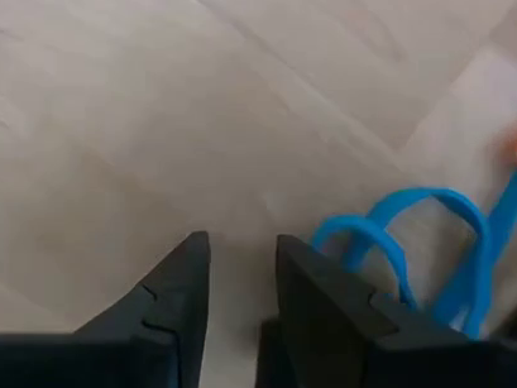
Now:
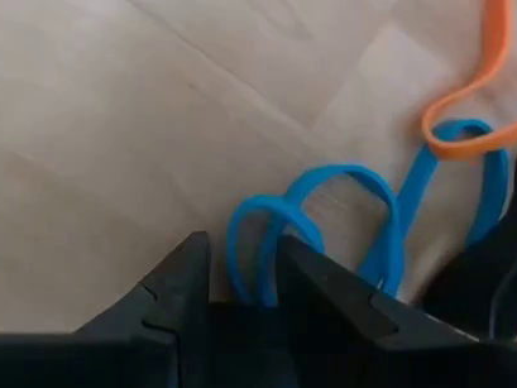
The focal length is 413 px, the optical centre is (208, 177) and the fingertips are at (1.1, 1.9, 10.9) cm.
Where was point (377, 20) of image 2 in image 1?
[474, 44]
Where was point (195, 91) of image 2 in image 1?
[282, 108]
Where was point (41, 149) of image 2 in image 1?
[125, 156]
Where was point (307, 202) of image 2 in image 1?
[393, 225]
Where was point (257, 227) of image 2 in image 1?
[340, 246]
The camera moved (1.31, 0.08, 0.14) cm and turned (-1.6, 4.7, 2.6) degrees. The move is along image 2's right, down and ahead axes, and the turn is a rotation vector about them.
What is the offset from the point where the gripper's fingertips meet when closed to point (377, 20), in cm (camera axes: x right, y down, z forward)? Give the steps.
Match in image 1: (474, 44)
Lens distortion: small
With the camera's turn undone = (474, 44) rotated by (1.6, -4.7, -2.6) degrees = (424, 27)
Parallax in x = 424 − 377 = 47 px
Pixels from centre = 424 − 208 = 216 px
Depth = (focal length × move right − pixels from centre × move ahead) ÷ parallax = (413 × 1.31 − 216 × 0.14) ÷ 47 = (541.03 − 30.24) ÷ 47 = 510.79 ÷ 47 = 10.9 cm
Right of the camera = (x − centre x) × depth ÷ focal length = (377 − 208) × 10.9 ÷ 413 = 4.5 cm
Down from the camera = (y − centre y) × depth ÷ focal length = (20 − 177) × 10.9 ÷ 413 = -4.1 cm
Offset = (right, down, depth) − fingertips = (4.5, -4.1, 10.9) − (1.1, 1.9, 10.9) = (3.4, -6.0, 0.0) cm
Would the fingertips close on that exact spot? no
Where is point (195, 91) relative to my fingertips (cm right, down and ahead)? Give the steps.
Match in image 1: (282, 108)
Lens distortion: small
With the camera's turn undone = (282, 108) rotated by (1.6, -4.7, -2.6) degrees = (244, 94)
Parallax in x = 244 − 195 = 49 px
Pixels from centre = 244 − 208 = 36 px
Depth = (focal length × move right − pixels from centre × move ahead) ÷ parallax = (413 × 1.31 − 36 × 0.14) ÷ 49 = (541.03 − 5.04) ÷ 49 = 535.99 ÷ 49 = 10.9 cm
Right of the camera = (x − centre x) × depth ÷ focal length = (195 − 208) × 10.9 ÷ 413 = -0.3 cm
Down from the camera = (y − centre y) × depth ÷ focal length = (91 − 177) × 10.9 ÷ 413 = -2.3 cm
Offset = (right, down, depth) − fingertips = (-0.3, -2.3, 10.9) − (1.1, 1.9, 10.9) = (-1.4, -4.2, 0.0) cm
Would the fingertips close on that exact spot? no
